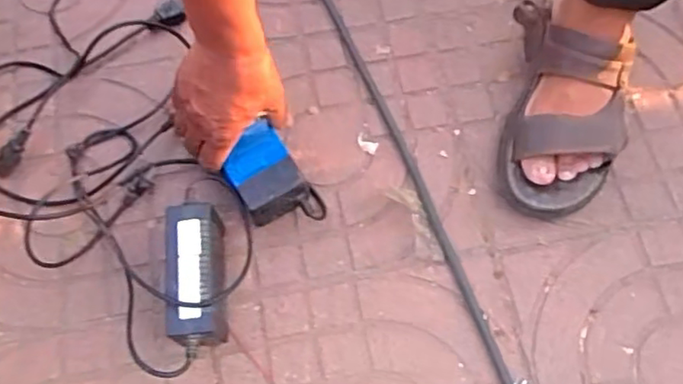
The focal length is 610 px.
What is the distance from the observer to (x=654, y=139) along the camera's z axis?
68.9cm

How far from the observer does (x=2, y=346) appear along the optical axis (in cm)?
60.7

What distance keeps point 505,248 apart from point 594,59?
0.208m

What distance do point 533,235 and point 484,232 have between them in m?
0.051

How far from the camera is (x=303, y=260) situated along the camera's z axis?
0.635 meters

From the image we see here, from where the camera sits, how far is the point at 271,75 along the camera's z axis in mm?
553

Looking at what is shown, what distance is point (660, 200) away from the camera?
662 mm

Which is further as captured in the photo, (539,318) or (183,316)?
(539,318)

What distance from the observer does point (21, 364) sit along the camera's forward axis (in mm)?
600

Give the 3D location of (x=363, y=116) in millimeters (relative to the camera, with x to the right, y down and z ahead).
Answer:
(24, -86, 698)

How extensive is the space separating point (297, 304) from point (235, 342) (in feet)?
0.237

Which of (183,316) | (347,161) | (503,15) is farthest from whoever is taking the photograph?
(503,15)

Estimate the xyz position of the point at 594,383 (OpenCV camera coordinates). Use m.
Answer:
(0.243, 0.184, 0.594)

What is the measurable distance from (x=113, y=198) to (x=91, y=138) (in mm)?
85

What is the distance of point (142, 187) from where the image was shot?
25.73 inches

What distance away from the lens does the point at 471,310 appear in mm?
617

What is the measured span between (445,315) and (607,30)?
326mm

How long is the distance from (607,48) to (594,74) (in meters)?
0.028

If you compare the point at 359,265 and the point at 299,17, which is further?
the point at 299,17

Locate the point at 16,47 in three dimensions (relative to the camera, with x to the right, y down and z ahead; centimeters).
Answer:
(-39.5, -17.5, 73.4)

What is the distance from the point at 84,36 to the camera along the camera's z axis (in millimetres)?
736

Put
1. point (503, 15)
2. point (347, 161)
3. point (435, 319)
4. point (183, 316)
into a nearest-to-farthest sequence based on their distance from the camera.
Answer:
point (183, 316)
point (435, 319)
point (347, 161)
point (503, 15)

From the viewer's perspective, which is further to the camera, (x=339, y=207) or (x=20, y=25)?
(x=20, y=25)
